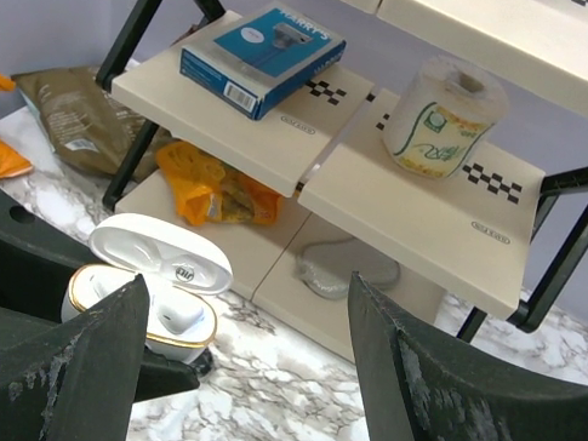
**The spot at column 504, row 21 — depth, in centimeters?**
34 centimeters, roughly.

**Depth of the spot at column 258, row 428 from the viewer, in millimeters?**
Its depth is about 540 millimeters.

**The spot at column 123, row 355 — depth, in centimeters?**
The depth is 12 centimeters.

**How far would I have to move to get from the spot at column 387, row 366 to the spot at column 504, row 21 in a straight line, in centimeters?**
Approximately 32 centimeters.

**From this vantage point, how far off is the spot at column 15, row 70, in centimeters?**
75 centimeters, roughly.

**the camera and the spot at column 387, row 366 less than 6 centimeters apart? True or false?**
False

